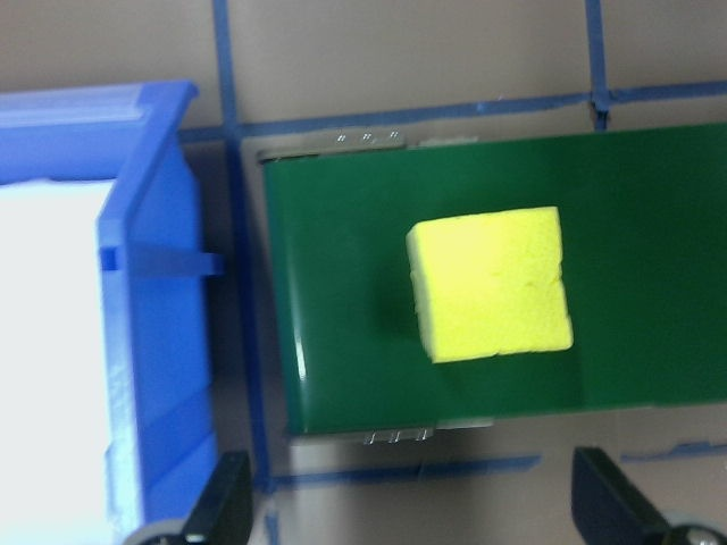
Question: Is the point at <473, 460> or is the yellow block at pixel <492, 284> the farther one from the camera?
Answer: the point at <473, 460>

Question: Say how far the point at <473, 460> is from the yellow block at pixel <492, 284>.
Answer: 15.2 cm

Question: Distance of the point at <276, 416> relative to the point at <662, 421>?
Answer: 25.5 cm

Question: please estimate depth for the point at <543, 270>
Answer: 25.7 cm

